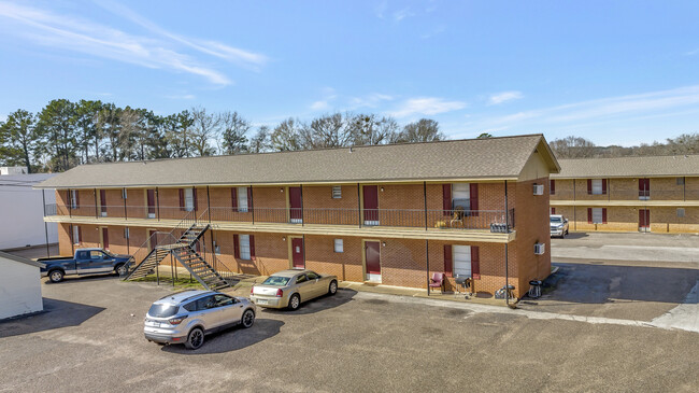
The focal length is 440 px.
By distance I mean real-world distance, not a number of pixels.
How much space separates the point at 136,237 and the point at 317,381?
23.4 m

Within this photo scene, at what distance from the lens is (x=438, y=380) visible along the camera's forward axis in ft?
35.0

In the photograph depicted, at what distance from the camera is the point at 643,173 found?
1404 inches

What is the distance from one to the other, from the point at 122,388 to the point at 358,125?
56.6 metres

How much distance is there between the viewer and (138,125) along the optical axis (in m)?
66.4

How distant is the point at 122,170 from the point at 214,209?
10.4 metres

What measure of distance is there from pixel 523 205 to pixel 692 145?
64.8 meters

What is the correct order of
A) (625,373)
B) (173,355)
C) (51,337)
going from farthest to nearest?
(51,337) > (173,355) > (625,373)

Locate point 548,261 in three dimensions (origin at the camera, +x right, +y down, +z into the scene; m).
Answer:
(10.26, 3.32, 22.50)

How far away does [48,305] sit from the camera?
19.7 metres

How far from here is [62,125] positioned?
65500 millimetres

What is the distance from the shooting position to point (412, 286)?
66.5 ft

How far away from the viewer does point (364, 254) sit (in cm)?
2156

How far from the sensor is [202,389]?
1065cm

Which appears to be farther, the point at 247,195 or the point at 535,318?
the point at 247,195

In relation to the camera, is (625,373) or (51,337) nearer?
(625,373)

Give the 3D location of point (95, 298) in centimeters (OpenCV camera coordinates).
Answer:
(-1194, 480, 2053)

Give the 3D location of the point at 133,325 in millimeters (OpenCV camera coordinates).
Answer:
(-7934, 4748, 16094)

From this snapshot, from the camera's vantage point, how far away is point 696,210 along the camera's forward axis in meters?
35.6

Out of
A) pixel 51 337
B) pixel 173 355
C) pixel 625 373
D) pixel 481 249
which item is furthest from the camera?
pixel 481 249

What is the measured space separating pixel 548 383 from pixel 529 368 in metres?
0.85

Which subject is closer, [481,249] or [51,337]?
[51,337]

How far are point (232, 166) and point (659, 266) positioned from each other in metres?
24.5
